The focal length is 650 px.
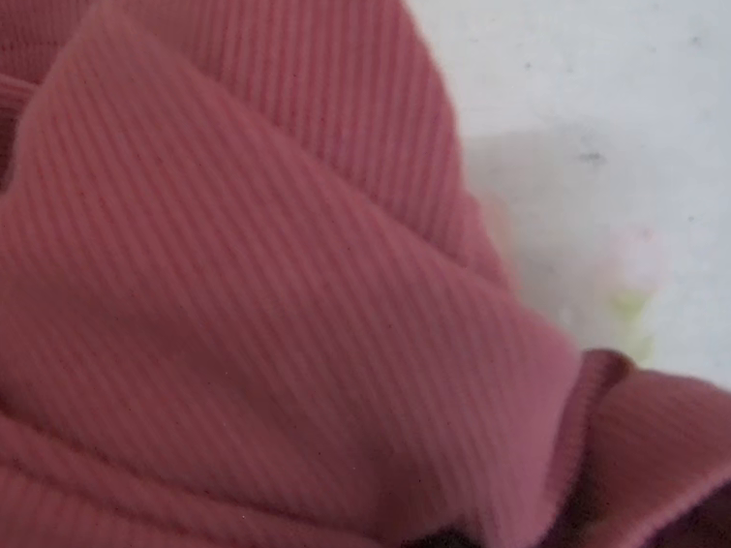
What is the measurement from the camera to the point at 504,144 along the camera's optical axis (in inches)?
5.28

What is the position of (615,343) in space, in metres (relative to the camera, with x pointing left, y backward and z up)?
(-0.043, -0.142, -0.011)

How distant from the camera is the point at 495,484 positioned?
0.09 meters

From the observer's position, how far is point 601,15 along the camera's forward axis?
135 mm

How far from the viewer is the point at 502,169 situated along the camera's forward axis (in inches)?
5.30

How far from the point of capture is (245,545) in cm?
7.6

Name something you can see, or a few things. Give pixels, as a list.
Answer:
- red cloth (168, 243)

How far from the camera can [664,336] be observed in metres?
0.14

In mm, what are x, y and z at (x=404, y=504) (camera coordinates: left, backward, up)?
(-3, -85, -25)

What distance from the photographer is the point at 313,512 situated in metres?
0.08

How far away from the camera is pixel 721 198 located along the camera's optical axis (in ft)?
0.47
